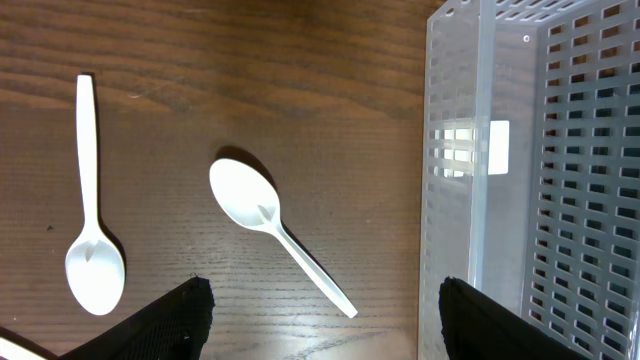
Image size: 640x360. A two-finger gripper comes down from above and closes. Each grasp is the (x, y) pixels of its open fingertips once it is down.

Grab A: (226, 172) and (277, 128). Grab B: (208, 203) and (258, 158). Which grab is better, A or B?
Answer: B

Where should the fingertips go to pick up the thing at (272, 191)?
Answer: [[224, 228], [285, 178]]

